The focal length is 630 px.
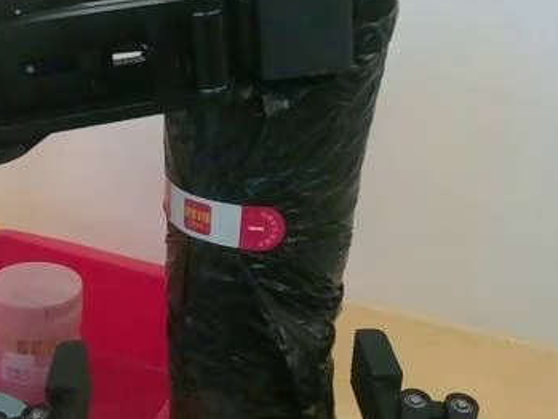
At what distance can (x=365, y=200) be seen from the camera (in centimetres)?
42.5

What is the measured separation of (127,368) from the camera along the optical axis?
1.278ft

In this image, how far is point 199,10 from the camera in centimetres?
10.2

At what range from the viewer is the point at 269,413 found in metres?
0.15

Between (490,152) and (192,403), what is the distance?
299mm

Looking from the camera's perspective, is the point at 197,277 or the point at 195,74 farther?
the point at 197,277

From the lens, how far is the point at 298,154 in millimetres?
124

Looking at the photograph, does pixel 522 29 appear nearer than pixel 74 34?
No

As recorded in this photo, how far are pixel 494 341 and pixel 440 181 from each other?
10.3 centimetres

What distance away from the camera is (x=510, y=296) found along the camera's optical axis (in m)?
0.42

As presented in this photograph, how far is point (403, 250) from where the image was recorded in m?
0.43

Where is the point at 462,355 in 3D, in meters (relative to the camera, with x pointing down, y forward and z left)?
(0.085, 0.376, -0.105)

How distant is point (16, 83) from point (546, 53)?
0.34 m

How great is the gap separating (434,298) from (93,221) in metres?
0.25

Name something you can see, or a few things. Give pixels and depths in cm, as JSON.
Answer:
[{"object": "red-and-white label", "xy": [226, 221], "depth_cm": 12.9}]

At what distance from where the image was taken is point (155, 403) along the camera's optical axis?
36.8 centimetres

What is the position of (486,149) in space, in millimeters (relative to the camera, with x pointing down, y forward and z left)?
(-36, 398, -124)

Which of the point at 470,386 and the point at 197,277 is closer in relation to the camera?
the point at 197,277
